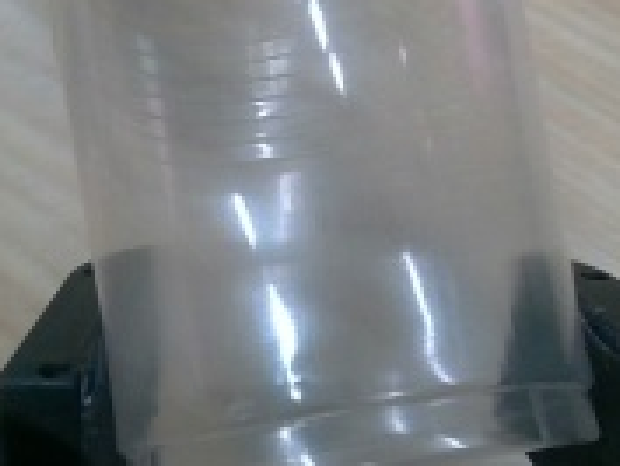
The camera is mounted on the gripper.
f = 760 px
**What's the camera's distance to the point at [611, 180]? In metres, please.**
0.164

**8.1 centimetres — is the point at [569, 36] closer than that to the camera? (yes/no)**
No.

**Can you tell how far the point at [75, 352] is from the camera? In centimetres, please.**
7.2

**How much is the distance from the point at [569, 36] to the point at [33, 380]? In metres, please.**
0.147

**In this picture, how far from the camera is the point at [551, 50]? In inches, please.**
6.8

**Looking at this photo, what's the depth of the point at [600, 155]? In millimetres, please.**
166

